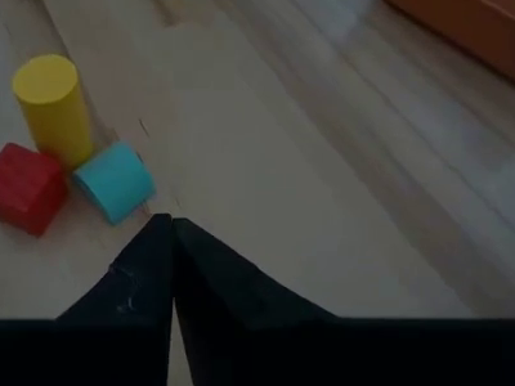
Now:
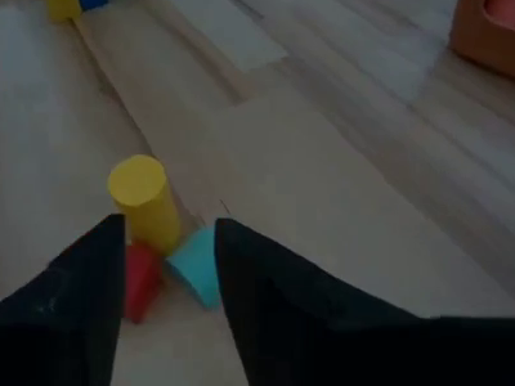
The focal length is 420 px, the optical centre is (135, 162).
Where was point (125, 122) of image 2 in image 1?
[48, 33]
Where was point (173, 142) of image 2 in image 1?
[97, 58]
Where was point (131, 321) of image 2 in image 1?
[31, 232]
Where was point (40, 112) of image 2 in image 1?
out of view
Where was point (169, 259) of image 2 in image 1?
[77, 172]
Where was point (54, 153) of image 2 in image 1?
out of view
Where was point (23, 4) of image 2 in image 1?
out of view
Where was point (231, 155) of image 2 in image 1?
[156, 76]
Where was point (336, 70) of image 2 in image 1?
[272, 3]
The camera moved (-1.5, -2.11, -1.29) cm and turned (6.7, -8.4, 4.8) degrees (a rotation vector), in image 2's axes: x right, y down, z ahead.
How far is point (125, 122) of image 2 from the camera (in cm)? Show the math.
Same point in image 1: (48, 33)
Lens distortion: small
Without the rotation = (48, 33) rotated by (-6.7, 8.4, -4.8) degrees = (104, 92)
Shift in y = 92 - 122 = -30 px
Pixels from centre = 92 - 162 = -70 px
Depth = (focal length × move down - pixels from centre × move ahead) / shift = (420 × (-2.11) - (-70) × (-1.29)) / (-30) = (-886.2 - 90.3) / (-30) = -976.5 / (-30) = 32.5 cm
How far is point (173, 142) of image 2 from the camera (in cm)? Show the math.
Same point in image 1: (97, 58)
Lens distortion: small
Without the rotation = (97, 58) rotated by (-6.7, 8.4, -4.8) degrees = (153, 110)
Shift in y = 110 - 142 = -32 px
Pixels from centre = 110 - 162 = -52 px
Depth = (focal length × move down - pixels from centre × move ahead) / shift = (420 × (-2.11) - (-52) × (-1.29)) / (-32) = (-886.2 - 67.08) / (-32) = -953.28 / (-32) = 29.8 cm
